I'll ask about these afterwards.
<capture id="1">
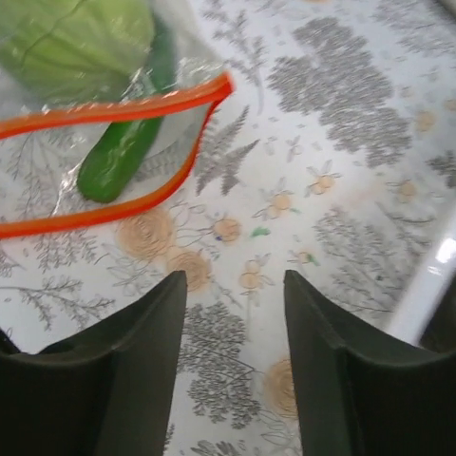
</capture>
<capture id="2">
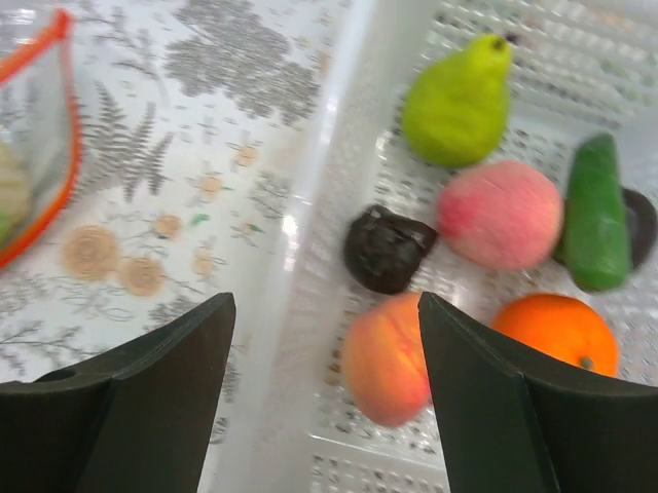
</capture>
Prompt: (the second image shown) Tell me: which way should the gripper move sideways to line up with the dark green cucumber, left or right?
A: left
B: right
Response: B: right

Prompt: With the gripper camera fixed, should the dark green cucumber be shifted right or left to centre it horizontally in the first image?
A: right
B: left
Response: A: right

